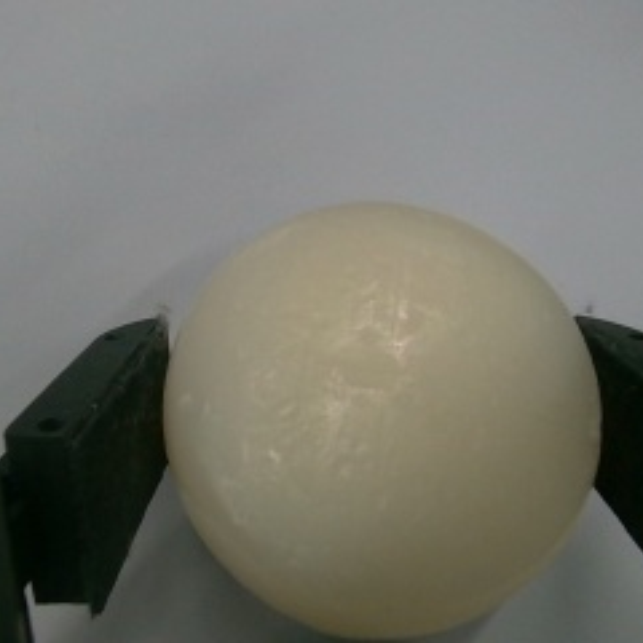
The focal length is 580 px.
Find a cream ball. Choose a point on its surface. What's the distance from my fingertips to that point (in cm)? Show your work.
Where the fingertips would meet: pixel (358, 360), depth: about 11.4 cm
Cream ball: pixel (384, 395), depth: about 7.2 cm
Forward = object depth - fingertip depth = 7.2 - 11.4 = -4.2 cm
Right of the fingertips: about 0.0 cm
Down from the fingertips: about 0.2 cm
Straight-line distance = sqrt(forward^2 + right^2 + down^2) = sqrt((-4.2)^2 + 0.0^2 + 0.2^2) = 4.2 cm
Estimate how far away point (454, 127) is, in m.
0.148
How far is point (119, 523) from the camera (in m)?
0.074
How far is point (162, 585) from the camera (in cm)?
10.1
